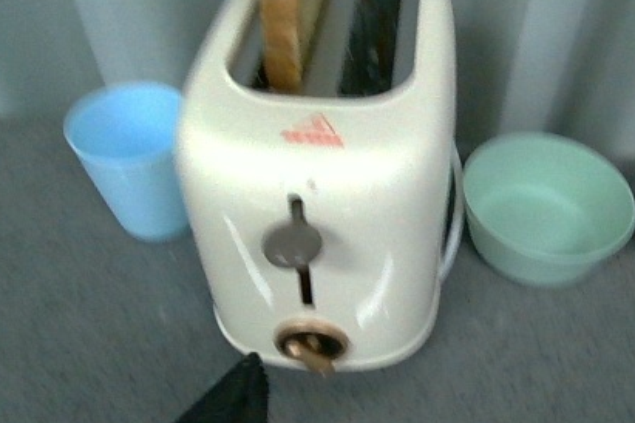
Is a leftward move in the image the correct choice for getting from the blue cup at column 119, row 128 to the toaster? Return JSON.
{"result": "no"}
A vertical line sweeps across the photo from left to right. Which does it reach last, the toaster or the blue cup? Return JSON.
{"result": "the toaster"}
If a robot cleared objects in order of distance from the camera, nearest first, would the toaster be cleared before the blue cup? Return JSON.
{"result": "yes"}
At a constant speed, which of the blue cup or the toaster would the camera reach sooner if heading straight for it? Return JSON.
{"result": "the toaster"}
